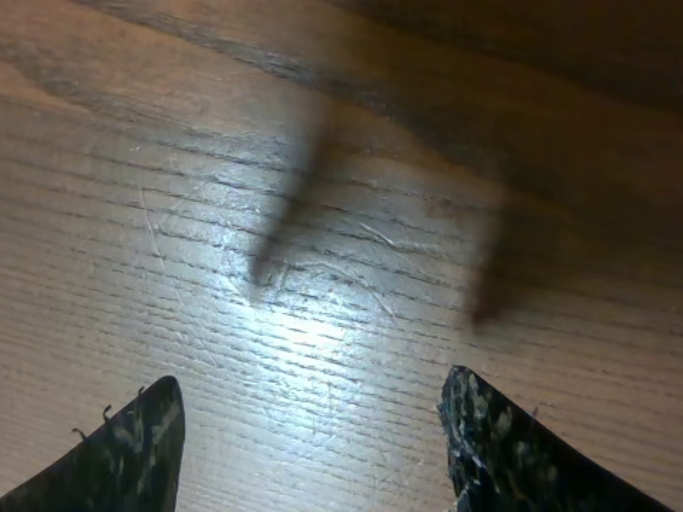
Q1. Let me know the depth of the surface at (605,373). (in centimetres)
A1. ~11.0 centimetres

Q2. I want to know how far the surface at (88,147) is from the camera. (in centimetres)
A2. ~10.1 centimetres

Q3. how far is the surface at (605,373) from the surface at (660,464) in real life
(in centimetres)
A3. ~3.2 centimetres

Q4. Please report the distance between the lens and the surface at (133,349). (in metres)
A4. ~0.128 metres

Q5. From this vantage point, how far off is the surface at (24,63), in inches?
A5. ~3.7 inches

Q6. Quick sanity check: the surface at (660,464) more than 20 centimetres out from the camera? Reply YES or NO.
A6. NO

